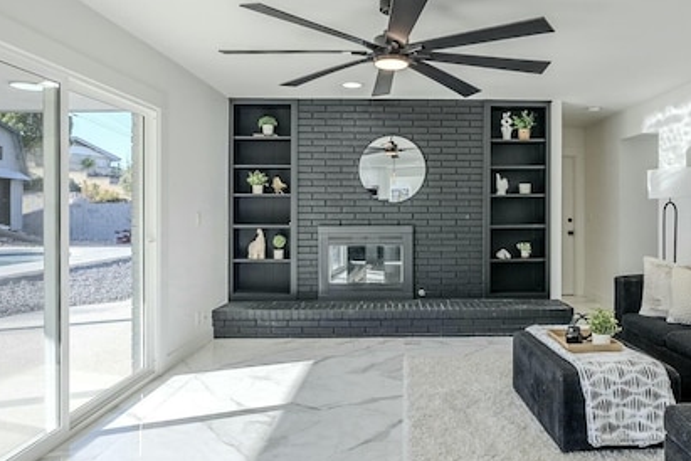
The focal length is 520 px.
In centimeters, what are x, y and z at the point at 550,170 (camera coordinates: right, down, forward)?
(232, -67, 555)

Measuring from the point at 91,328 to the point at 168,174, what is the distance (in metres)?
1.33

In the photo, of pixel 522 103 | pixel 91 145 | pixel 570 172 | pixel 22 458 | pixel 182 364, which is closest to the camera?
pixel 22 458

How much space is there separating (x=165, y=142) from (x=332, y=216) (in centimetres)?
208

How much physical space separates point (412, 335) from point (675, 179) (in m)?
2.79

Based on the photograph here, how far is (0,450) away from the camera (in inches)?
110

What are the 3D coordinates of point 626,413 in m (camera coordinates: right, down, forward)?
(1.43, 0.93, 2.50)

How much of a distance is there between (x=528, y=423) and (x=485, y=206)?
3124 mm

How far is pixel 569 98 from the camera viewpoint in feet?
17.3

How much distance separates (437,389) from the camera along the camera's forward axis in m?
3.54

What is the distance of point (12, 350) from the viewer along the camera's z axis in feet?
9.55

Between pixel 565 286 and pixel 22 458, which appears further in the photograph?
pixel 565 286

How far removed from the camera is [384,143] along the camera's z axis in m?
5.75

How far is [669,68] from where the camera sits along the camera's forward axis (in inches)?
157

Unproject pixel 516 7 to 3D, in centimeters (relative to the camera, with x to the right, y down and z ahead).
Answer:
(101, -131, 288)

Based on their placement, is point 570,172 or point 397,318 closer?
point 397,318

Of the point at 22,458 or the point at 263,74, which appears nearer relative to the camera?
the point at 22,458

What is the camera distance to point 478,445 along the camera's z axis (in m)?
2.69

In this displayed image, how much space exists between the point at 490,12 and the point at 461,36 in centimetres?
65

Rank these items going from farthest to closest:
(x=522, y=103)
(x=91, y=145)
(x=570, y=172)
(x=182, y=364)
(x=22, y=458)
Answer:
(x=570, y=172)
(x=522, y=103)
(x=182, y=364)
(x=91, y=145)
(x=22, y=458)

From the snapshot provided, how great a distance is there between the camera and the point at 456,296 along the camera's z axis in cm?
571

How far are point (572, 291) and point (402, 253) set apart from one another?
299 centimetres

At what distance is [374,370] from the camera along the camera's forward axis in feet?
13.4
